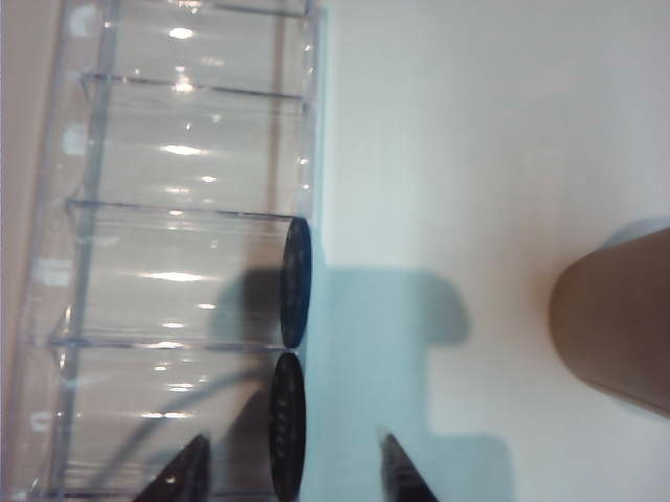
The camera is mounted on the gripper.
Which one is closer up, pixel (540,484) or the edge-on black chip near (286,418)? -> the edge-on black chip near (286,418)
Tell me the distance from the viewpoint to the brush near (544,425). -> I can't see the brush here.
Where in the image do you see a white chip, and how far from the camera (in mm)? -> I don't see the white chip anywhere in the frame.
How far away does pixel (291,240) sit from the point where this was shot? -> approximately 143 millimeters
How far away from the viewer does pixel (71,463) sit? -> approximately 142 millimeters
